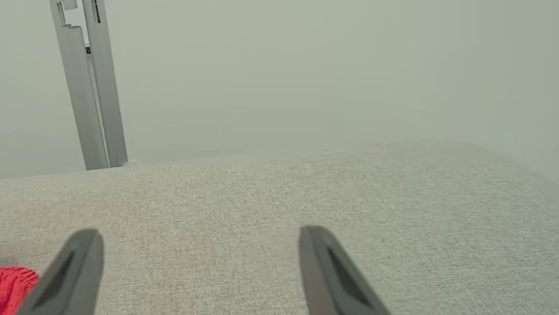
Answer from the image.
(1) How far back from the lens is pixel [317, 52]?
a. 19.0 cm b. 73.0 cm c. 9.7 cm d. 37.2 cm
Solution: b
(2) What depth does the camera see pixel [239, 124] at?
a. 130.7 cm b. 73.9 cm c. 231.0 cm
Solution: b
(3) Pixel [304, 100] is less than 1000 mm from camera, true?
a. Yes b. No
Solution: a
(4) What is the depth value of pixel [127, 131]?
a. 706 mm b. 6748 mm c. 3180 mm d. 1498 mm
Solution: a
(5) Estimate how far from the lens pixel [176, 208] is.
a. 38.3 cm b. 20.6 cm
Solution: a
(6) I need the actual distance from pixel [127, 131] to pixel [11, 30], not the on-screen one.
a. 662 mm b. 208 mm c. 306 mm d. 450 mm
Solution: b
